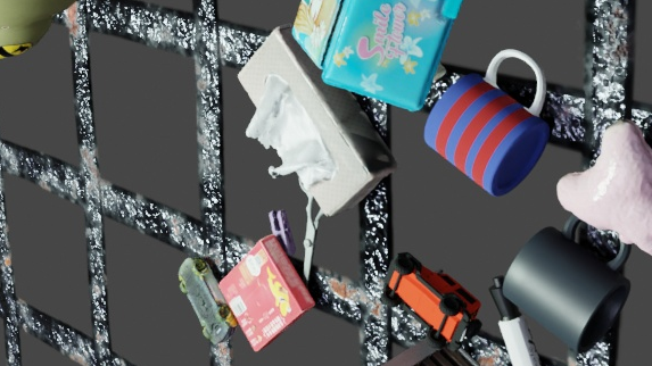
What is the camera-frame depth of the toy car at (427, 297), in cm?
97.2
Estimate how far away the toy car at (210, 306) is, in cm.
121.8
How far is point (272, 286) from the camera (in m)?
1.14
